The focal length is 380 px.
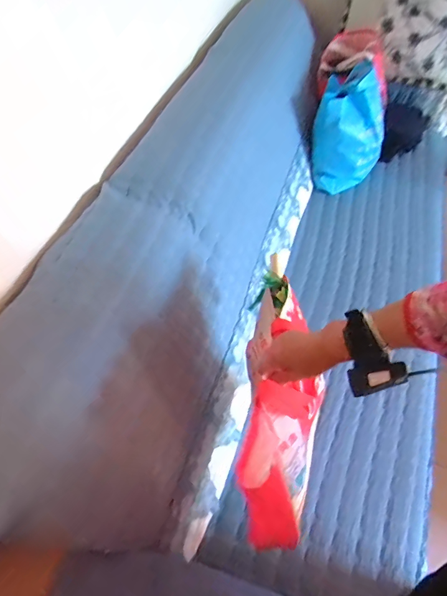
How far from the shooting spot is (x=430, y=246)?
3.218ft

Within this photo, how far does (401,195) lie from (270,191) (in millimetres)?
369

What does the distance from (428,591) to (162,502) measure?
1.533ft

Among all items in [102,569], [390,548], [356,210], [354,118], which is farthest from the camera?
[356,210]

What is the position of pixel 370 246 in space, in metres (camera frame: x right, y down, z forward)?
(0.395, -0.138, 1.030)

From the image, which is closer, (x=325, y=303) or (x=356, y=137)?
(x=356, y=137)

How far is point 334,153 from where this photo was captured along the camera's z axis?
1030 mm

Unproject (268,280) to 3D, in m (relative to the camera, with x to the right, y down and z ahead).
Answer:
(0.077, -0.031, 0.665)

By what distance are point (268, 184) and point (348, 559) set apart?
2.768 feet

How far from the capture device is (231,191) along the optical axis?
0.87 m

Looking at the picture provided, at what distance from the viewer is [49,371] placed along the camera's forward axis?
0.58 m

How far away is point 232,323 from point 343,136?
55.7 centimetres

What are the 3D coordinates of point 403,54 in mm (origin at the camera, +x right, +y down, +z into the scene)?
(435, -589, 923)

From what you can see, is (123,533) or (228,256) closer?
(123,533)

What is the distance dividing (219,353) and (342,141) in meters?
0.63

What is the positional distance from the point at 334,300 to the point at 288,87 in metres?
0.59

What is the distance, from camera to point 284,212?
1033mm

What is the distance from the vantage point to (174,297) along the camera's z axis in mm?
707

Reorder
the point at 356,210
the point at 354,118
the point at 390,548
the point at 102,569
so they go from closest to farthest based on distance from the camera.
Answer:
1. the point at 102,569
2. the point at 390,548
3. the point at 354,118
4. the point at 356,210

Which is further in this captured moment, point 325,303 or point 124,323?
point 325,303

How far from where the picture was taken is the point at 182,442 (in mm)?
740

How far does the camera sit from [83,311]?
0.61 metres

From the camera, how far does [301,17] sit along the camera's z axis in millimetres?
1076
